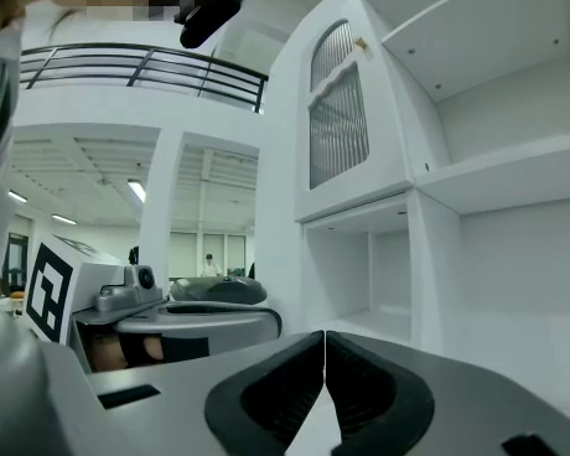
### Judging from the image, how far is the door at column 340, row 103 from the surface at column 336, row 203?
0.224 m

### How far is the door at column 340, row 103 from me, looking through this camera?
0.348 m

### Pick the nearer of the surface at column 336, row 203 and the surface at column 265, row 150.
the surface at column 336, row 203

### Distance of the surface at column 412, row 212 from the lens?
0.203 m

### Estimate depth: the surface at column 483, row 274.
0.234 m

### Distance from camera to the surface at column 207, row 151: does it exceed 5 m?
no

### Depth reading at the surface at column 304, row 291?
0.416 m

